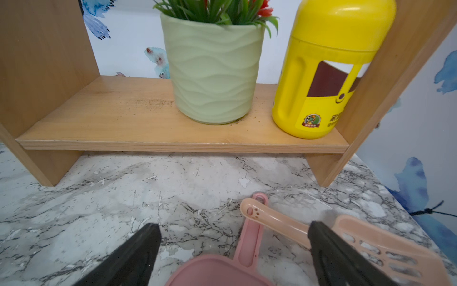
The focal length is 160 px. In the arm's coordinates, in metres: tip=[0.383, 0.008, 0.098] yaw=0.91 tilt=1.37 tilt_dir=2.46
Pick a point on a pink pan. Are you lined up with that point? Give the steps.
Pink pan: at (218, 269)
Where the gripper would land, going straight down: (223, 276)
Error right in the picture ≈ -0.004 m
Error up in the picture ≈ 0.006 m
Picture right, in the arm's axes = (cos(yaw), sin(yaw)) = (cos(0.91), sin(0.91)) = (0.614, 0.790)
Picture up, in the arm's axes = (-sin(yaw), cos(yaw)) = (-0.790, 0.614)
Move = error right × picture right + error up × picture up = -0.004 × (0.614, 0.790) + 0.006 × (-0.790, 0.614) = (-0.007, 0.001) m
New position = tip + move = (0.383, 0.008) + (-0.007, 0.001) = (0.376, 0.009) m
Distance to move = √((-0.007)² + 0.001²) = 0.007 m
Lined up (within 0.02 m)? 0.007 < 0.02, so yes
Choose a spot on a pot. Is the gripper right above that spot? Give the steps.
Pot: at (213, 74)
Where the gripper would land, going straight down: (223, 276)
Error right in the picture ≈ -0.020 m
Error up in the picture ≈ 0.109 m
Picture right, in the arm's axes = (cos(yaw), sin(yaw)) = (cos(0.91), sin(0.91)) = (0.614, 0.790)
Picture up, in the arm's axes = (-sin(yaw), cos(yaw)) = (-0.790, 0.614)
Move = error right × picture right + error up × picture up = -0.020 × (0.614, 0.790) + 0.109 × (-0.790, 0.614) = (-0.098, 0.051) m
New position = tip + move = (0.383, 0.008) + (-0.098, 0.051) = (0.285, 0.059) m
Distance to move = √((-0.098)² + 0.051²) = 0.110 m
Lined up (within 0.02 m)? 0.110 ≥ 0.02, so no
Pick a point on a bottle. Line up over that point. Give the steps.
Bottle: at (322, 86)
Where the gripper would land, going straight down: (223, 276)
Error right in the picture ≈ 0.077 m
Error up in the picture ≈ 0.098 m
Picture right, in the arm's axes = (cos(yaw), sin(yaw)) = (cos(0.91), sin(0.91)) = (0.614, 0.790)
Picture up, in the arm's axes = (-sin(yaw), cos(yaw)) = (-0.790, 0.614)
Move = error right × picture right + error up × picture up = 0.077 × (0.614, 0.790) + 0.098 × (-0.790, 0.614) = (-0.030, 0.121) m
New position = tip + move = (0.383, 0.008) + (-0.030, 0.121) = (0.353, 0.129) m
Distance to move = √((-0.030)² + 0.121²) = 0.125 m
Lined up to begin with (within 0.02 m)? 0.125 ≥ 0.02, so no
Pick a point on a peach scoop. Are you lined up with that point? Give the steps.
Peach scoop: at (370, 238)
Where the gripper would land, going straight down: (223, 276)
Error right in the picture ≈ 0.154 m
Error up in the picture ≈ 0.032 m
Picture right, in the arm's axes = (cos(yaw), sin(yaw)) = (cos(0.91), sin(0.91)) = (0.614, 0.790)
Picture up, in the arm's axes = (-sin(yaw), cos(yaw)) = (-0.790, 0.614)
Move = error right × picture right + error up × picture up = 0.154 × (0.614, 0.790) + 0.032 × (-0.790, 0.614) = (0.069, 0.141) m
New position = tip + move = (0.383, 0.008) + (0.069, 0.141) = (0.452, 0.149) m
Distance to move = √(0.069² + 0.141²) = 0.157 m
Lined up (within 0.02 m)? 0.157 ≥ 0.02, so no
